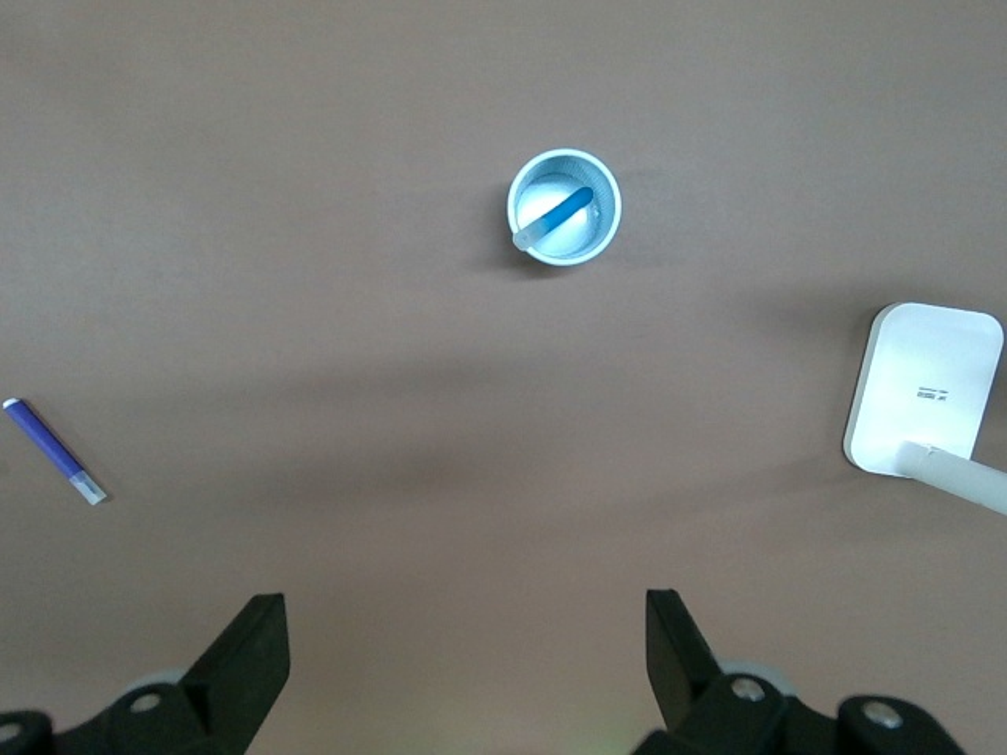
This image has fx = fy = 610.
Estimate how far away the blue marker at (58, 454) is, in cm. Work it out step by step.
Physical size ≈ 13.3 cm
Edges: (9, 400), (101, 501)
Size in the image = √((101 - 9)² + (501 - 400)²) = 137 px
Distance from the camera = focal length · physical size / size in the image = 610 · 13.3 / 137 = 59.2 cm
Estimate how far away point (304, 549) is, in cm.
63.3
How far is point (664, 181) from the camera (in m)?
0.57
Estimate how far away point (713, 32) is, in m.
0.54
